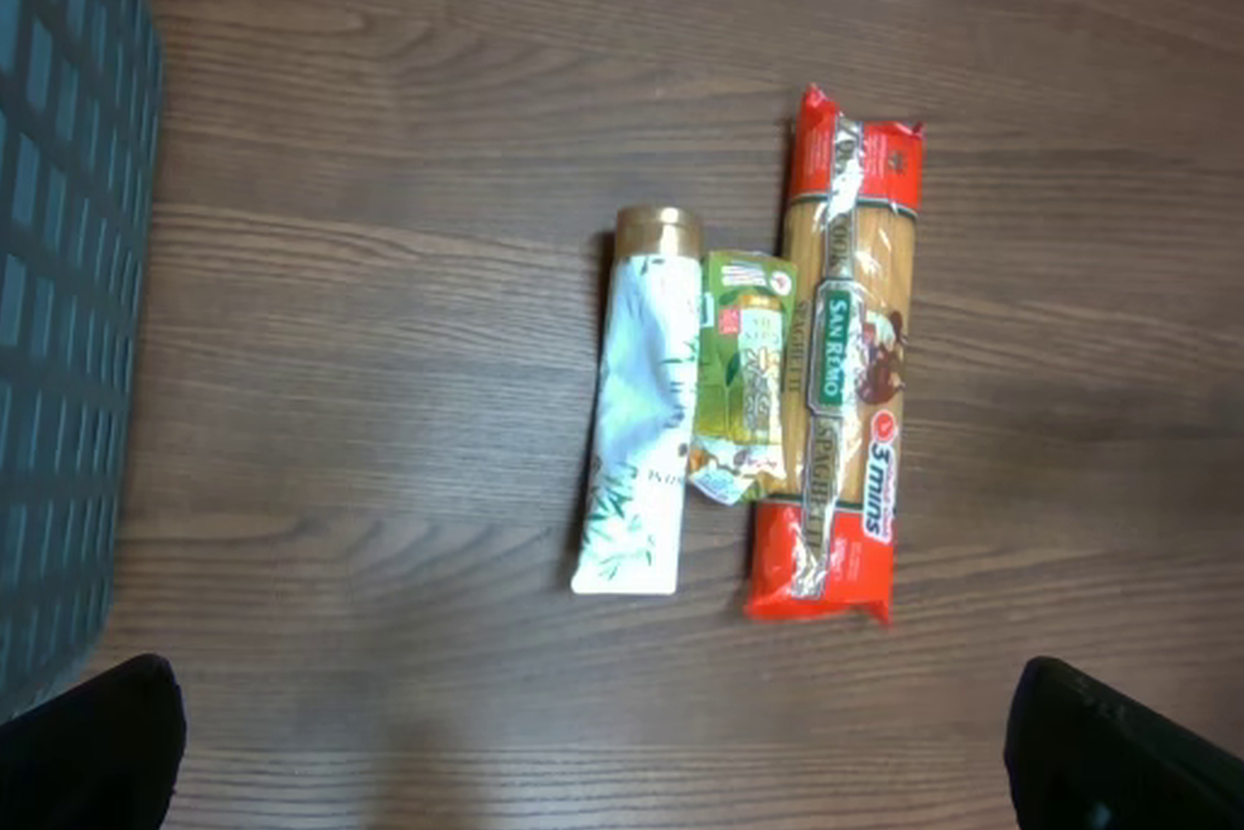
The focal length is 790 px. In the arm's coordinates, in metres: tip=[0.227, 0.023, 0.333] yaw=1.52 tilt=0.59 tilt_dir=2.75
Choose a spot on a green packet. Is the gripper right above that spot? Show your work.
Green packet: at (736, 470)
Where the gripper would land: (436, 541)
Gap right in the image ≈ 0.157 m
Gap up in the image ≈ 0.041 m
Image right, in the arm's axes = (cos(yaw), sin(yaw)) = (cos(1.52), sin(1.52)) = (0.051, 0.999)
Image up, in the arm's axes = (-sin(yaw), cos(yaw)) = (-0.999, 0.051)
Move = gap right × image right + gap up × image up = 0.157 × (0.051, 0.999) + 0.041 × (-0.999, 0.051) = (-0.033, 0.159) m
Target = tip + move = (0.227, 0.023) + (-0.033, 0.159) = (0.194, 0.182) m
Length of the move = √((-0.033)² + 0.159²) = 0.162 m
Lined up (within 0.02 m)? 0.162 ≥ 0.02, so no
